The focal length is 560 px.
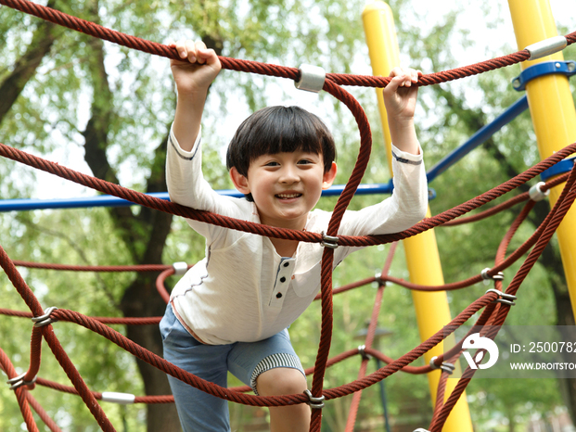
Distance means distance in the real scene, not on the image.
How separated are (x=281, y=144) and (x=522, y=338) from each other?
672cm

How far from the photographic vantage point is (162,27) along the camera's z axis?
4634 millimetres

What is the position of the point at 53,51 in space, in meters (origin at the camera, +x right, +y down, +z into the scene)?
(-1.91, -1.34, 4.60)

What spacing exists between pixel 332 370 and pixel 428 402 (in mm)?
2942

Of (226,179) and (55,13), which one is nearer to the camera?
(55,13)

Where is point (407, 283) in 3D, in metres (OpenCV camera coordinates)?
(0.39, 0.22, 1.84)

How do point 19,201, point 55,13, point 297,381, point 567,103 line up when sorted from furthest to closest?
1. point 19,201
2. point 567,103
3. point 297,381
4. point 55,13

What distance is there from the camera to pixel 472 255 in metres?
5.99

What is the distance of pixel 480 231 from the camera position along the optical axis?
5918mm

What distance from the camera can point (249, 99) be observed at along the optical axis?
4.86m

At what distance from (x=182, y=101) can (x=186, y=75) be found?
4 cm

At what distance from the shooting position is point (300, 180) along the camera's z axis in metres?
1.02

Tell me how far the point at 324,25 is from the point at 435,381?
4410mm

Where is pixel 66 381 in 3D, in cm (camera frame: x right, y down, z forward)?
(-313, 233, 797)

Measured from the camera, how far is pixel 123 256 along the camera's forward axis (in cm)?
473

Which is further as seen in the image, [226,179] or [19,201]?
[226,179]

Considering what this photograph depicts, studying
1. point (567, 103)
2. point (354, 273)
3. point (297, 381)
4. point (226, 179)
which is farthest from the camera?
point (354, 273)

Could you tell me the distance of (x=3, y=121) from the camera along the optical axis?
466 cm

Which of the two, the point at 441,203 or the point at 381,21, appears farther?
the point at 441,203

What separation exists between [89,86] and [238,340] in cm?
419

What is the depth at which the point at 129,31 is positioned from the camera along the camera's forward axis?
4.67 meters

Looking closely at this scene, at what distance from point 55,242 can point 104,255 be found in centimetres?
154

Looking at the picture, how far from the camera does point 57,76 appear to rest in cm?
469
